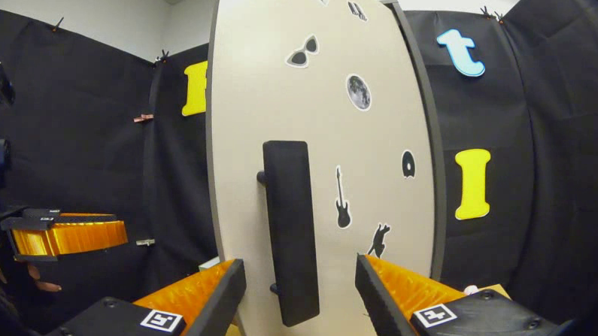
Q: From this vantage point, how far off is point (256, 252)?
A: 16.2 cm
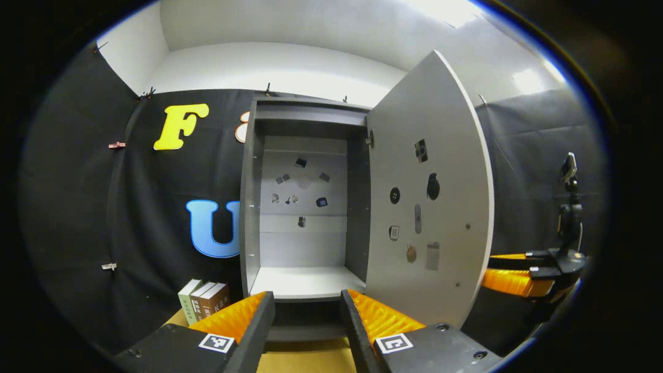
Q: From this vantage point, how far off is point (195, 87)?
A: 90.6 cm
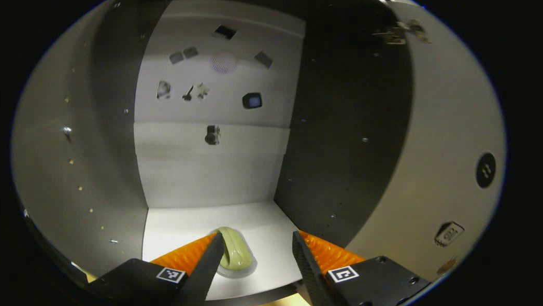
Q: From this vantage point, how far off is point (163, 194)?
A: 32.6 cm
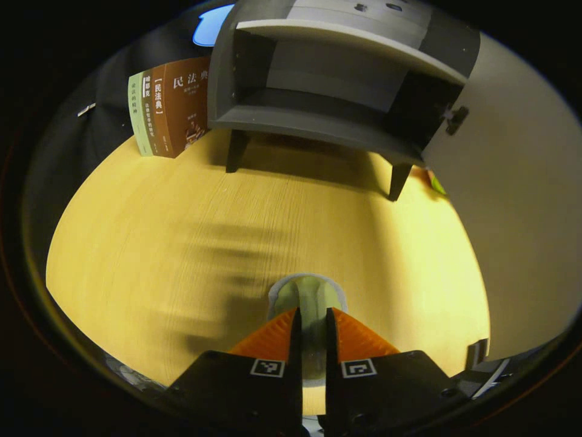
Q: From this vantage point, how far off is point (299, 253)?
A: 25.4 cm
